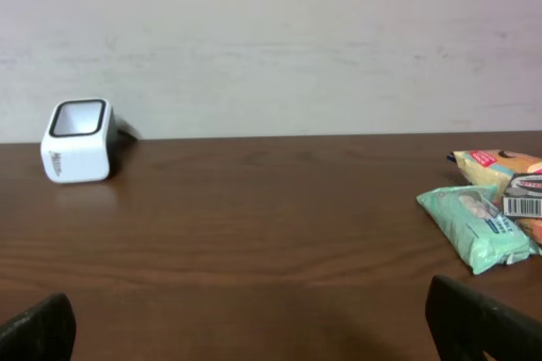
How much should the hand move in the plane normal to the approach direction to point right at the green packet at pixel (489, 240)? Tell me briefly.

It's 0.232 meters to the right and 0.105 meters down.

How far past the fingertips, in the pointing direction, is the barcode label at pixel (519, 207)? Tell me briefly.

Roughly 0.222 meters ahead of the tips.

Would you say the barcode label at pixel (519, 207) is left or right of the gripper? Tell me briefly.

The answer is right.

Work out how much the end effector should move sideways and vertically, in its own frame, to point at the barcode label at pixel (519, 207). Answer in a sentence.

It's 0.265 meters to the right and 0.080 meters down in the gripper's frame.

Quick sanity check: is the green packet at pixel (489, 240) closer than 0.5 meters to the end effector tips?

Yes

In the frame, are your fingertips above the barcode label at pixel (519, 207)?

No.

